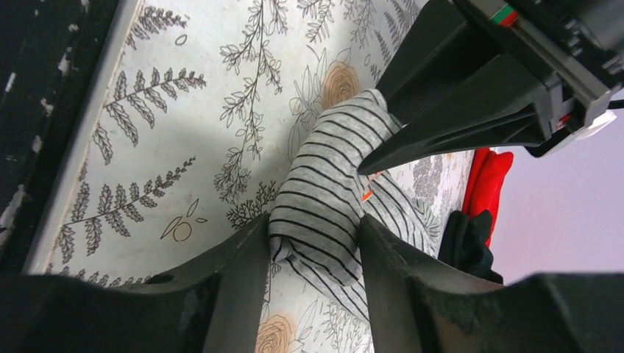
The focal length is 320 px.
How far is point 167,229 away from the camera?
4.46 inches

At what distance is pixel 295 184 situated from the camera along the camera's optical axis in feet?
0.457

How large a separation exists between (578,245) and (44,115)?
2.417 feet

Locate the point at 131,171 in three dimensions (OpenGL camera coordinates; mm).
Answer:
(-59, 3, -101)

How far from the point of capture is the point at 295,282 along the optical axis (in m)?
0.178

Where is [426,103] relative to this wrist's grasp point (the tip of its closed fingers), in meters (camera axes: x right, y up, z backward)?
(0.057, 0.057, -0.010)

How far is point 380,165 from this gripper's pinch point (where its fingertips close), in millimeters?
41

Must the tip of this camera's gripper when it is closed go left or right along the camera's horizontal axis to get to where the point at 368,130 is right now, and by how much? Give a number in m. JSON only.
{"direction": "right", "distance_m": 0.026}

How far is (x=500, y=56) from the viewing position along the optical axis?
0.122 m

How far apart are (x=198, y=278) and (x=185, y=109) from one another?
0.206 ft

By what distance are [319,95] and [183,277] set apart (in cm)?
12.1

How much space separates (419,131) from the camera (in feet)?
0.459

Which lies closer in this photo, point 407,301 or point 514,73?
point 407,301

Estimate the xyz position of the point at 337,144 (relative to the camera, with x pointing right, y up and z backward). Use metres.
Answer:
(0.010, 0.016, -0.145)

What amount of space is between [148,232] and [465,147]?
0.153 meters

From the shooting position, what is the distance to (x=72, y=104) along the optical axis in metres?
0.086

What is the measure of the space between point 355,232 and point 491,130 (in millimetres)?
92

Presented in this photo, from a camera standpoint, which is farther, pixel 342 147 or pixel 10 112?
pixel 342 147

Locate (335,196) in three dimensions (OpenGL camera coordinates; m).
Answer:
(0.009, -0.007, -0.140)

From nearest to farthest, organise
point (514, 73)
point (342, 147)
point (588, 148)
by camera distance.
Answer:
1. point (514, 73)
2. point (342, 147)
3. point (588, 148)

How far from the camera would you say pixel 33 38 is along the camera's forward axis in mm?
77

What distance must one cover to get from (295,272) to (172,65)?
0.120 meters

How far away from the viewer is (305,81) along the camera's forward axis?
0.159 meters

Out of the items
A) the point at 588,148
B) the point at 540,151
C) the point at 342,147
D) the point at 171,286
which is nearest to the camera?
the point at 171,286

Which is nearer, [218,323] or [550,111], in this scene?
[218,323]

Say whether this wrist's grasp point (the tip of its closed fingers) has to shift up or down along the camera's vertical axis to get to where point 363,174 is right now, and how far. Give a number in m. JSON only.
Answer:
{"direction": "up", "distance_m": 0.021}

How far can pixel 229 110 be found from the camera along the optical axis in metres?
0.126
